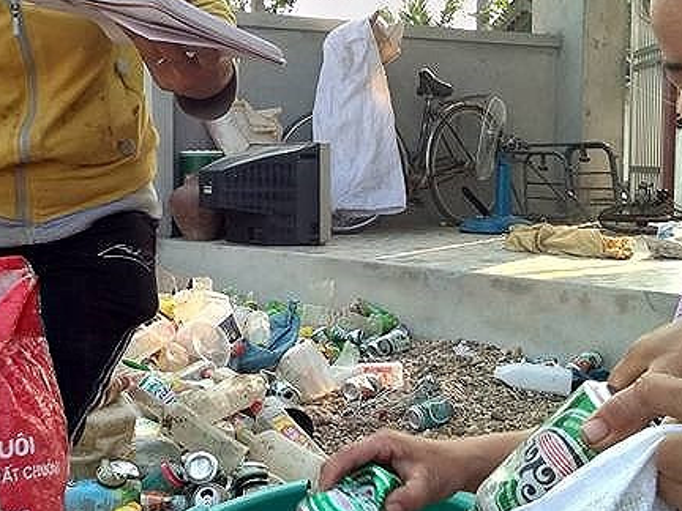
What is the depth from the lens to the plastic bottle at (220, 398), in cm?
323.4
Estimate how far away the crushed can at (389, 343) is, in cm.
464.8
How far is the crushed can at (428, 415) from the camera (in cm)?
358.6
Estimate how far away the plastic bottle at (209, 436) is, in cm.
297.5
